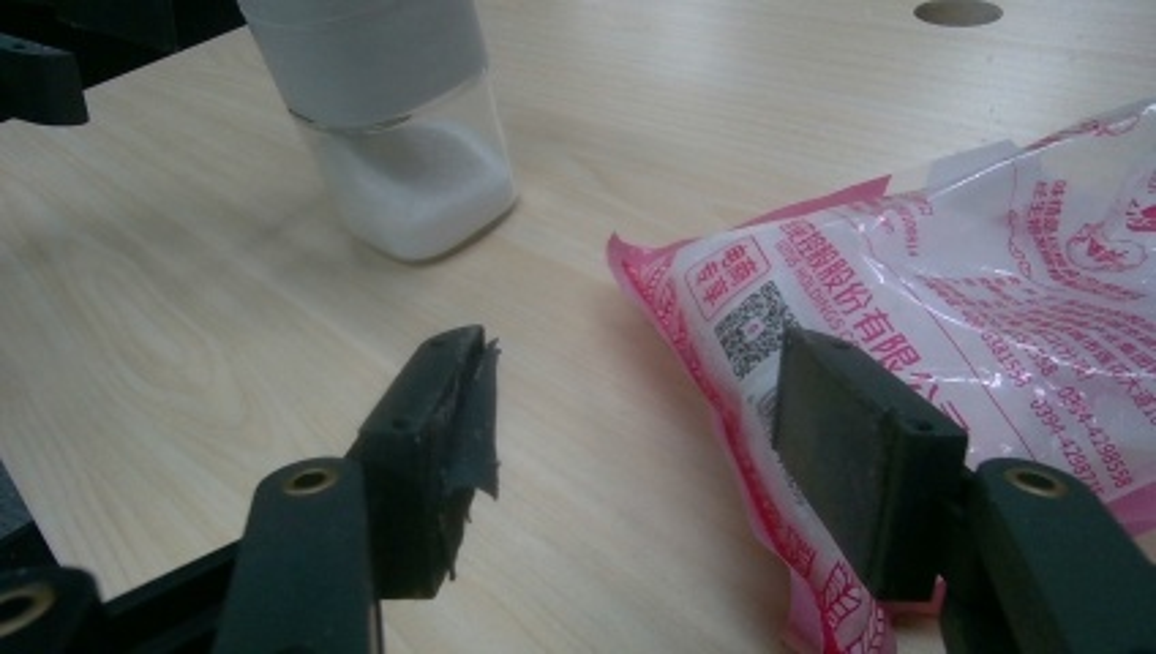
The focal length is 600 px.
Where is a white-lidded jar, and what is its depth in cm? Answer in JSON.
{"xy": [374, 61], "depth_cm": 20.0}
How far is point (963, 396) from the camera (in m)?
0.122
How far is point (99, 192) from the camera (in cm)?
35.6
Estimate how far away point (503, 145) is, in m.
0.265
